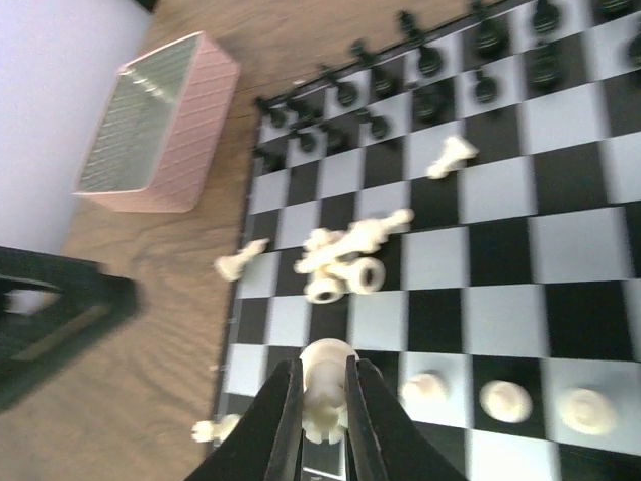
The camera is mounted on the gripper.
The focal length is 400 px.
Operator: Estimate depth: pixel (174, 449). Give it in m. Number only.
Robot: 0.298
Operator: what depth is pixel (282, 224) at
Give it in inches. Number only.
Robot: 11.0
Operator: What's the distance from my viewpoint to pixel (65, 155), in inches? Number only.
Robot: 23.8
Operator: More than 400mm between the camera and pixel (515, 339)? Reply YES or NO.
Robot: NO
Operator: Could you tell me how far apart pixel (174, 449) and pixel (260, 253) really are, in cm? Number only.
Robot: 16.5
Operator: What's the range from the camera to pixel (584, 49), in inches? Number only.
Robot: 7.7
